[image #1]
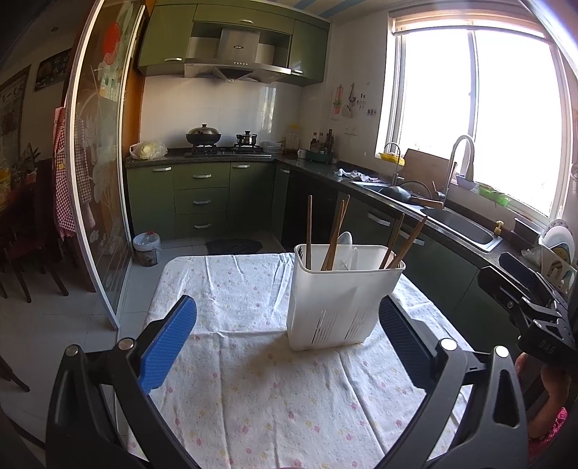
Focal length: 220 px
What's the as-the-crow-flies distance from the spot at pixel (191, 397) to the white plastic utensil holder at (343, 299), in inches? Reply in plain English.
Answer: Straight line: 9.4 inches.
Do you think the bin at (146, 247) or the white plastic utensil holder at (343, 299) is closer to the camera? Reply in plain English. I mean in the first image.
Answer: The white plastic utensil holder, by the look of it.
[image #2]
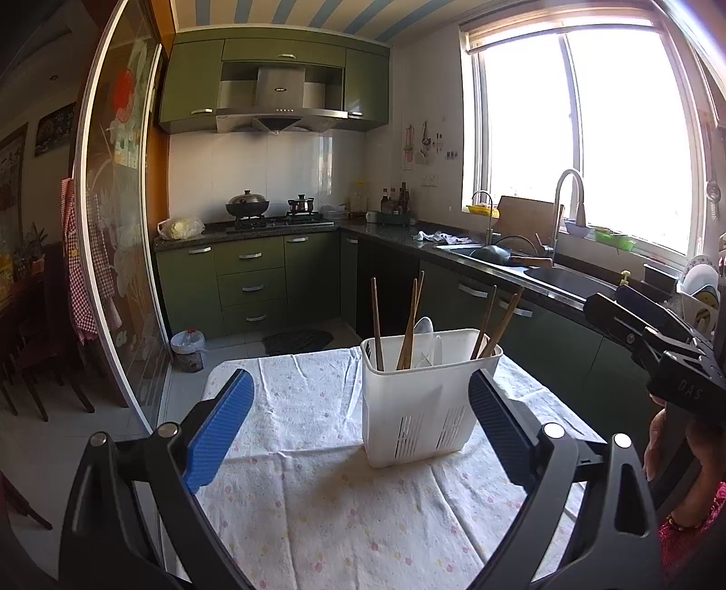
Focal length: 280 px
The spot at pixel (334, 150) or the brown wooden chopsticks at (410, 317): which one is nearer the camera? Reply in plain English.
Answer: The brown wooden chopsticks at (410, 317) are in front.
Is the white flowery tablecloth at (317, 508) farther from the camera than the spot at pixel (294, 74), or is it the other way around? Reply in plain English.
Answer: The spot at pixel (294, 74) is farther.
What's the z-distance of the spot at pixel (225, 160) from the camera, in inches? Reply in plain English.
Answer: Estimated at 72.8 inches.
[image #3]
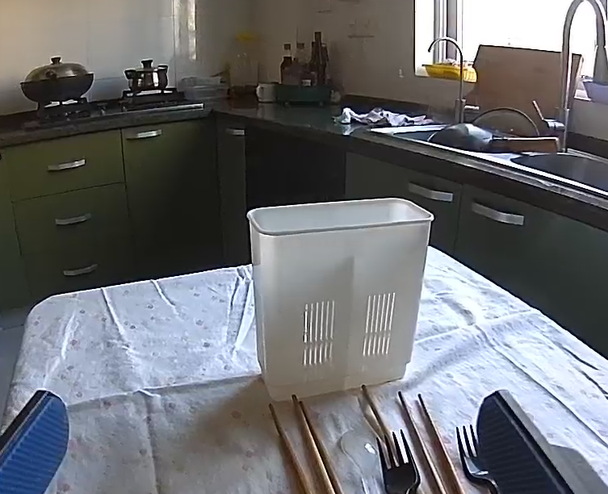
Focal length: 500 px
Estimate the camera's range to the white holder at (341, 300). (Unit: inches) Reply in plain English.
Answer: It's about 15.6 inches away.
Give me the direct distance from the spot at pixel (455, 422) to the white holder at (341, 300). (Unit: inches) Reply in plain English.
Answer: Approximately 5.8 inches.
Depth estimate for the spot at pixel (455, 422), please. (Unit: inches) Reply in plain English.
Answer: About 15.4 inches from the camera.
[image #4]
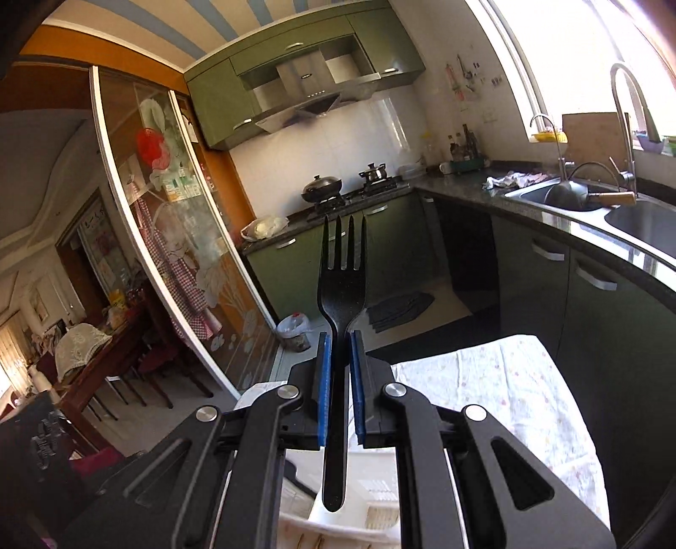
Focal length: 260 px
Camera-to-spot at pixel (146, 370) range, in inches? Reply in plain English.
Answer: Its depth is about 59.0 inches.
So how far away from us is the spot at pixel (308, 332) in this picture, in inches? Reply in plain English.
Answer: Estimated at 72.6 inches.
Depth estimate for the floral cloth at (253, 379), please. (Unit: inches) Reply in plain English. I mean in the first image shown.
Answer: 10.1 inches, roughly.
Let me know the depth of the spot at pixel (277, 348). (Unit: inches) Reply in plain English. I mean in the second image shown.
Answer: The camera is 73.3 inches from the spot at pixel (277, 348).
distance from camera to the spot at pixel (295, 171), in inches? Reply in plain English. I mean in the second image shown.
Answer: Maybe 84.5 inches.
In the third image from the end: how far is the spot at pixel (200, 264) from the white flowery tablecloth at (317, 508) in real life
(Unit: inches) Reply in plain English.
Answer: About 66.7 inches.
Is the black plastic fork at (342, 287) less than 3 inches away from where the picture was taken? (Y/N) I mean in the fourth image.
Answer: N
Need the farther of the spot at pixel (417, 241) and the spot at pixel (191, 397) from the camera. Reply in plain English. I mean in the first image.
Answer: It's the spot at pixel (417, 241).
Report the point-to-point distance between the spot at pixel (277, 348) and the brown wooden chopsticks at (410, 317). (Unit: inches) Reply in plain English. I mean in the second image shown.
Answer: About 67.9 inches apart.
